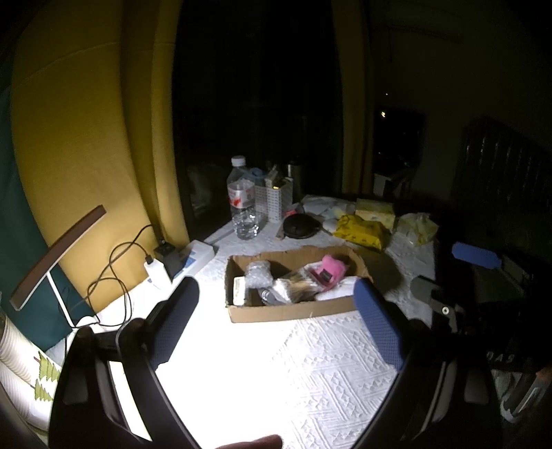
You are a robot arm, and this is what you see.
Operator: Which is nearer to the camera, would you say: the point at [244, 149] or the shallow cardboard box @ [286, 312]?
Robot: shallow cardboard box @ [286, 312]
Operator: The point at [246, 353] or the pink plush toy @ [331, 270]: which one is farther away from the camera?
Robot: pink plush toy @ [331, 270]
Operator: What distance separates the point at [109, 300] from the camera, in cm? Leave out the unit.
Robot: 33.7
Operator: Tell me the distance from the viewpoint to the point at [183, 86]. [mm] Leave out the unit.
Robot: 407
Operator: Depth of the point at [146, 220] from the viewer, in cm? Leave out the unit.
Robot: 36.2
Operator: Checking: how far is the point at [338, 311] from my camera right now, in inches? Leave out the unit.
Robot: 14.1
